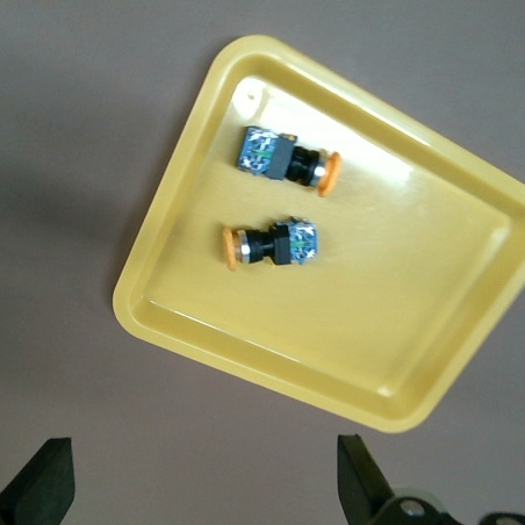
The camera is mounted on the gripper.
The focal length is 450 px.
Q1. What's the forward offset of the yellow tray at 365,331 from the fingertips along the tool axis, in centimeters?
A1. 27.6 centimeters

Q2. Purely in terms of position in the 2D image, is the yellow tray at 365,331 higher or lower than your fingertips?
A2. Higher

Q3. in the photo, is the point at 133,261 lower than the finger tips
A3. No

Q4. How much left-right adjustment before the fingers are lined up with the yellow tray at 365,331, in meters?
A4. Right by 0.142 meters

